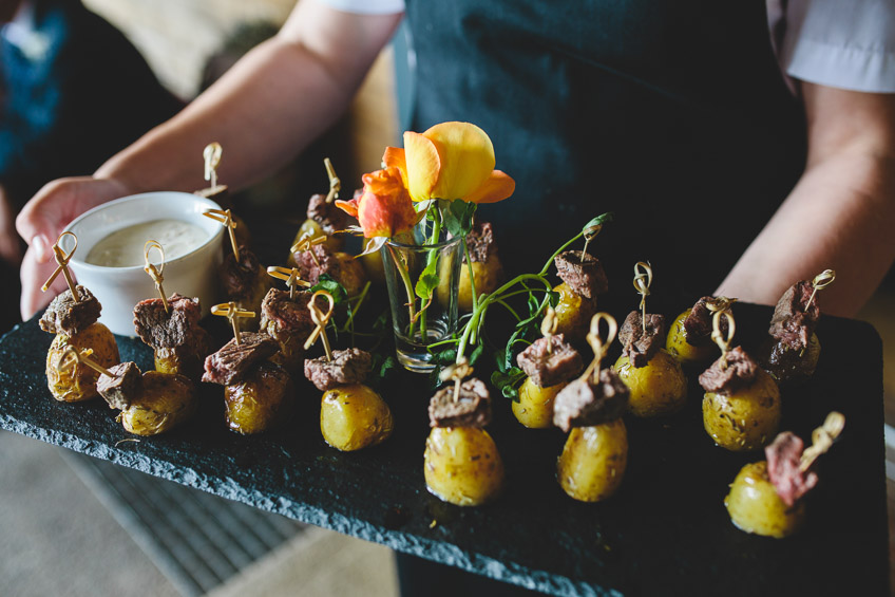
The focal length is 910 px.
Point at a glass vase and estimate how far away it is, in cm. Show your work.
Location: (417, 308)
Edges: (418, 371), (423, 228)
Size in the image = √((423 - 418)² + (371 - 228)²) = 143 px
True size ≈ 6.9 cm
Distance from the camera = focal length × true size / size in the image = 910 × 6.9 / 143 = 43.9 cm
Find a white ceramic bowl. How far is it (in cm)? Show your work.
Location: (135, 278)
Edges: (76, 274), (222, 236)
Size in the image = √((222 - 76)² + (274 - 236)²) = 151 px
True size ≈ 8.1 cm
Distance from the camera = focal length × true size / size in the image = 910 × 8.1 / 151 = 48.8 cm
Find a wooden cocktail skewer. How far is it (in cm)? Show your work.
Location: (155, 269)
Edges: (149, 241), (165, 312)
Size in the image = √((165 - 149)² + (312 - 241)²) = 73 px
True size ≈ 3.4 cm
Distance from the camera = focal length × true size / size in the image = 910 × 3.4 / 73 = 42.4 cm
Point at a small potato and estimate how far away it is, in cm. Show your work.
Location: (593, 461)
Edges: (572, 497), (620, 418)
Size in the image = √((620 - 572)² + (497 - 418)²) = 92 px
True size ≈ 3.8 cm
Distance from the camera = focal length × true size / size in the image = 910 × 3.8 / 92 = 37.6 cm
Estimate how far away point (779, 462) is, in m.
0.362
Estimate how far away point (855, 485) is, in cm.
39.2
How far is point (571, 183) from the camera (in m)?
0.605
